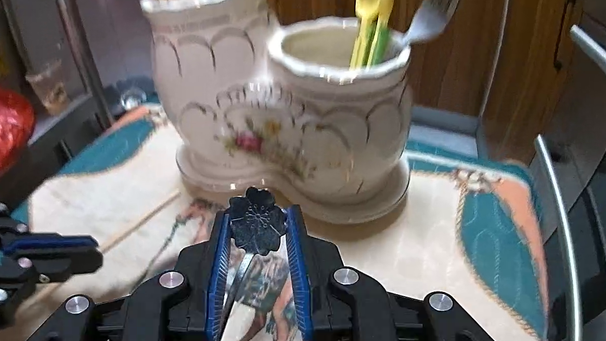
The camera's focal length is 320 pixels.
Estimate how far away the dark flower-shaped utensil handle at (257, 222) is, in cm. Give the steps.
Real size ≈ 2.7 cm
Opposite edges: (257, 189), (257, 254)
Size in pixels = 254 - 189 = 65 px
Distance = focal length * real size / size in pixels = 320 * 2.7 / 65 = 13.3 cm
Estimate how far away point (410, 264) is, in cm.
17.6
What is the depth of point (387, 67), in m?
0.140
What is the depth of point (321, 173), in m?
0.176
